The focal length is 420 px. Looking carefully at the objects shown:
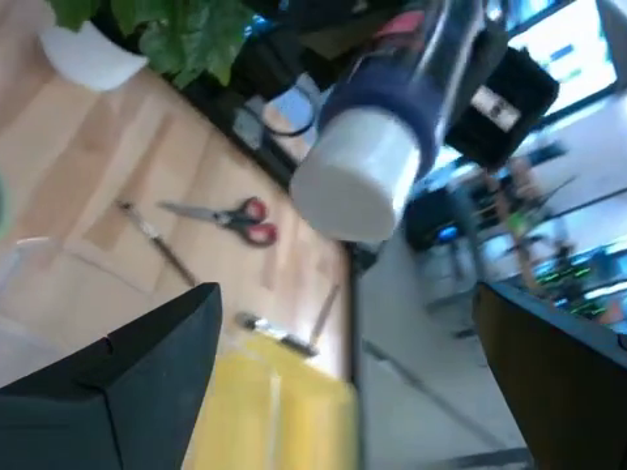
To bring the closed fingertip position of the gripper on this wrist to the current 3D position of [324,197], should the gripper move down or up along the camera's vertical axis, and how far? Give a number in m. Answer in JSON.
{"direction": "up", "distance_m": 0.027}

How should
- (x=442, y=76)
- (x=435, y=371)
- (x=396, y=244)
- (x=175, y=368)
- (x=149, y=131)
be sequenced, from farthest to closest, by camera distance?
(x=396, y=244) → (x=435, y=371) → (x=149, y=131) → (x=442, y=76) → (x=175, y=368)

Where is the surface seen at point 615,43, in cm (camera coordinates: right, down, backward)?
(292.0, -184.7, -402.7)

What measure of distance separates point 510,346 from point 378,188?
44 millimetres

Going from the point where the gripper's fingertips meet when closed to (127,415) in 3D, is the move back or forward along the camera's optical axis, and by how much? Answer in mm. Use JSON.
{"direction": "back", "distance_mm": 45}

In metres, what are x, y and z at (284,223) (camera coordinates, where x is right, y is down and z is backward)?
(-0.047, -0.018, -0.687)

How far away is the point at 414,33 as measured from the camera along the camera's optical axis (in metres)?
0.120

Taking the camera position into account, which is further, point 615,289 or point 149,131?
point 615,289

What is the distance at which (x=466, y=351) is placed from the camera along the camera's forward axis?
403.1 cm

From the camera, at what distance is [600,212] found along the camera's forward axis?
3996mm

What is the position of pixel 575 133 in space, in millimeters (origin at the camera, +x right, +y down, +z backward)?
(2633, -1018, -4215)

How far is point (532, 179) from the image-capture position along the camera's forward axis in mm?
4213

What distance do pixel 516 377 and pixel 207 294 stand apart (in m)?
0.070

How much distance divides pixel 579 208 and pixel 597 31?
1.707m

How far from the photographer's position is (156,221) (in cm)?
47.4

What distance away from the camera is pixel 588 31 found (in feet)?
13.314

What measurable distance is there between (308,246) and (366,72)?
2.022 feet

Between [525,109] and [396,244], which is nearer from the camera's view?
[525,109]

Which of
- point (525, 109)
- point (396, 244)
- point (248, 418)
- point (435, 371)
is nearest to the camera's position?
point (525, 109)

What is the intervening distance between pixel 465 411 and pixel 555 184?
2.391 meters

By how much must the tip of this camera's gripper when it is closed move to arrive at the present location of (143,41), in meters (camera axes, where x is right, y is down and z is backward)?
(-0.148, -0.173, -0.230)

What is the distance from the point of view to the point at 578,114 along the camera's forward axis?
13.921 feet

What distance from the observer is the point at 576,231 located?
404.2cm

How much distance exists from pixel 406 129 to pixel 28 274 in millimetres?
354

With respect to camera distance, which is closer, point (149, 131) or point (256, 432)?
point (256, 432)

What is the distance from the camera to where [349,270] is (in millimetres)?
811

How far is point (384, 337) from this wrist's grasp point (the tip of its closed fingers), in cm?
281.9
